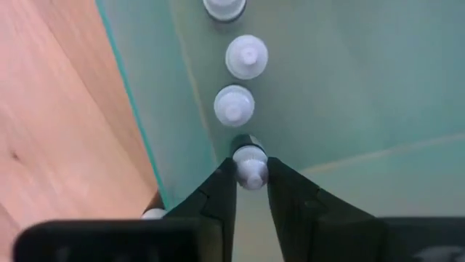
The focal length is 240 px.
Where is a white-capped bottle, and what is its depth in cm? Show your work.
Location: (248, 50)
Edge pixels: (246, 35), (246, 78)
Size in the image = 78 - 35 = 43 px
Real size ~ 1.6 cm
Distance = focal length * real size / size in the image = 240 * 1.6 / 43 = 8.9 cm
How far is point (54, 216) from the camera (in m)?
0.15
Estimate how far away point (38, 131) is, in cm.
14.0
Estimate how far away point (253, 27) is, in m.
0.12
